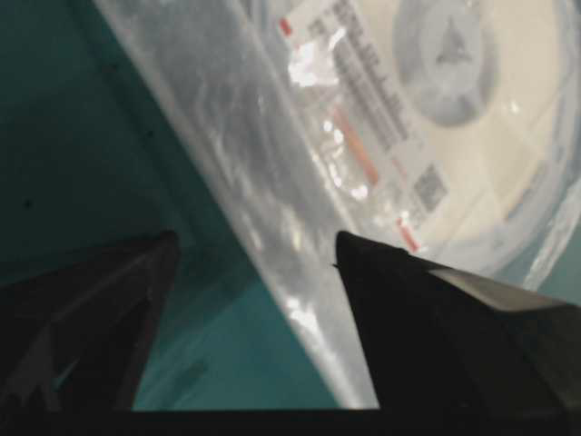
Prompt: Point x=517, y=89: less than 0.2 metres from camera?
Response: No

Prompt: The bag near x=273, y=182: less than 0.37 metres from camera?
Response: Yes

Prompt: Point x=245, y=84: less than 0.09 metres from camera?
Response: No

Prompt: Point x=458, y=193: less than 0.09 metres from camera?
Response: No

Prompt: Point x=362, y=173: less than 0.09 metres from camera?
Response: No

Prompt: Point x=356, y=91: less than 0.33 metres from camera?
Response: Yes

